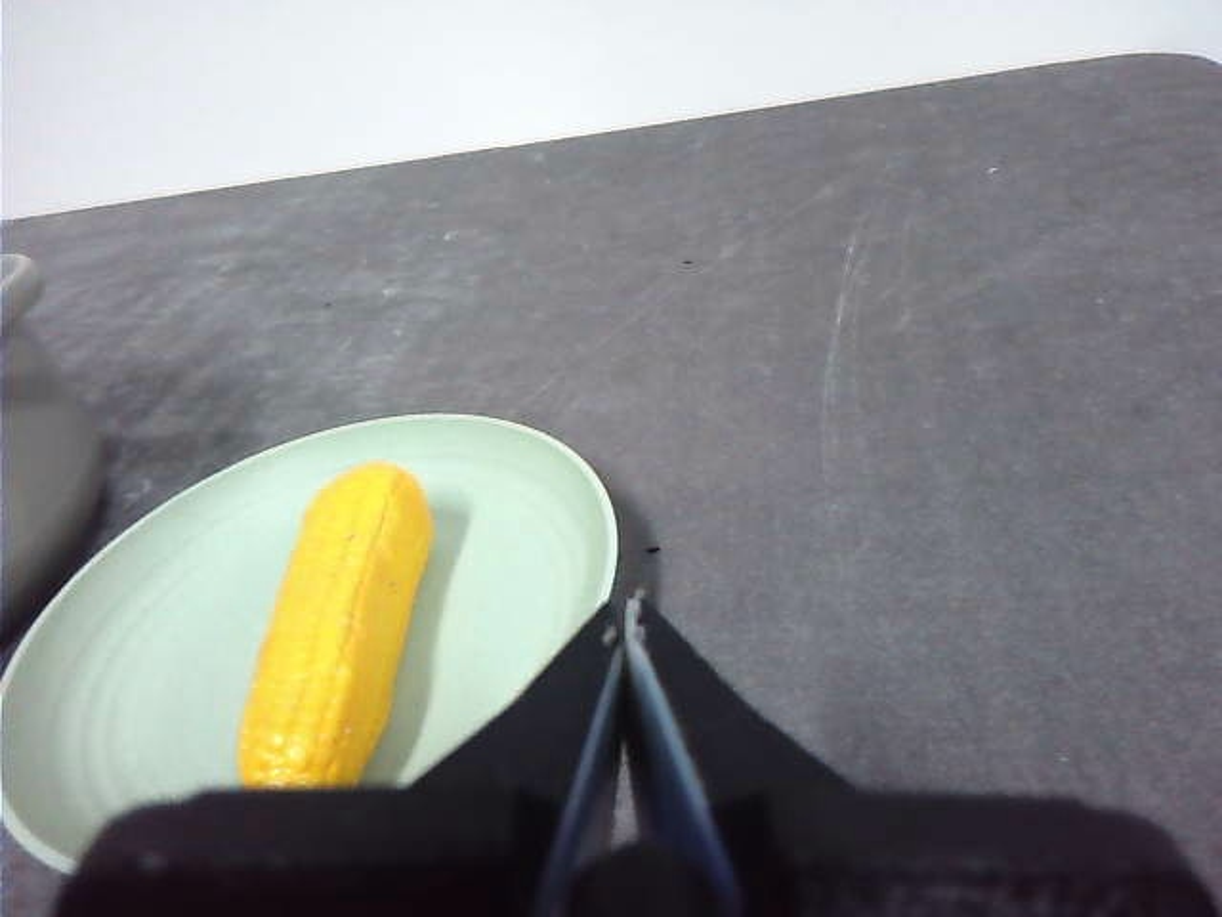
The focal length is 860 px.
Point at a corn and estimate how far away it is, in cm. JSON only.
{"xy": [319, 698], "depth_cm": 23.2}
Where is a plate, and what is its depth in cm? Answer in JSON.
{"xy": [125, 686], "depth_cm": 29.2}
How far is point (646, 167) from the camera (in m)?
0.66
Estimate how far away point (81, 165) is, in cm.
80.0
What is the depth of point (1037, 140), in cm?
56.3
